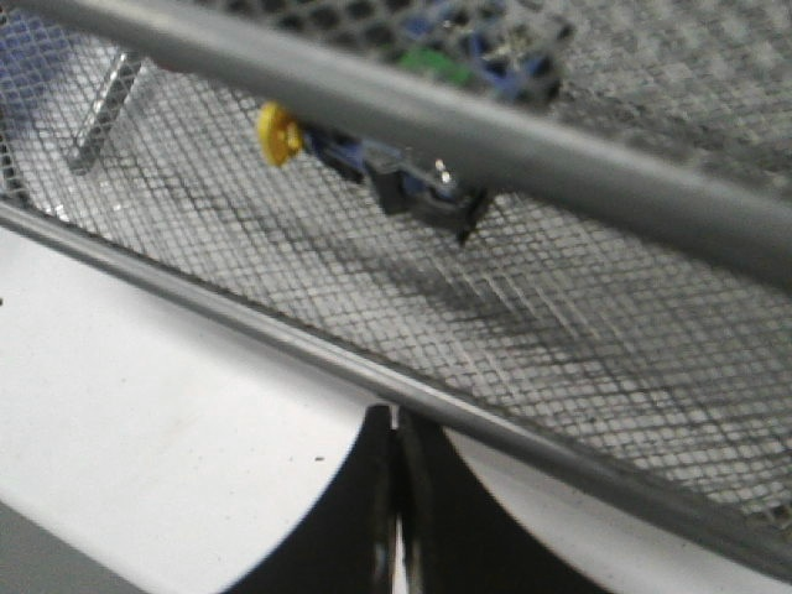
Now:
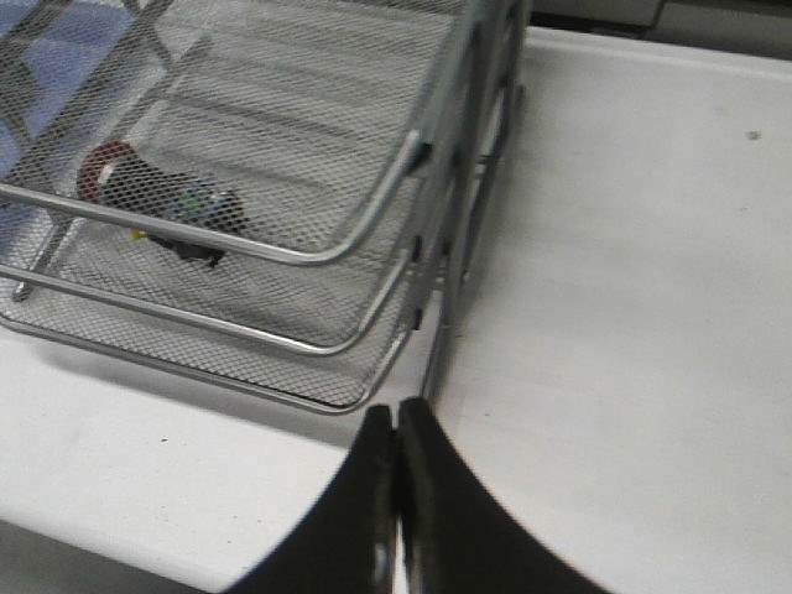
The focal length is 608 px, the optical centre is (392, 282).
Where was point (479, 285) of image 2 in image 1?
out of view
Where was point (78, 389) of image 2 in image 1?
[176, 346]
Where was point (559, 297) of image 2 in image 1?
out of view
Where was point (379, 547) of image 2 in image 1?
on the gripper
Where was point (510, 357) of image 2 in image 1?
out of view
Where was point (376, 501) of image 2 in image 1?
on the gripper
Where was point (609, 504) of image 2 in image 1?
out of view
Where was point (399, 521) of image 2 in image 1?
on the gripper
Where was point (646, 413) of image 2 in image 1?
out of view
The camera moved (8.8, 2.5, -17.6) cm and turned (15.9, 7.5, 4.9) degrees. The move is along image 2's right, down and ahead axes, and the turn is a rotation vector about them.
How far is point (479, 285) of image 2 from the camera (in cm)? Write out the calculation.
In image 1: out of view, so can't triangulate
Depth by eye: about 39.7 cm
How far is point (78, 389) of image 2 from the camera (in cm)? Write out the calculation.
In image 1: (176, 346)
Lens distortion: small
With the camera's turn undone = (176, 346) rotated by (-15.9, -7.5, -4.9) degrees = (74, 562)
Shift in y = 562 - 389 = 173 px
Pixels from centre = 562 - 282 = 280 px
Depth = (focal length * move down - pixels from centre * move ahead) / shift = (608 * 2.5 - 280 * (-17.6)) / 173 = (1520 - (-4928)) / 173 = 6448 / 173 = 37.3 cm
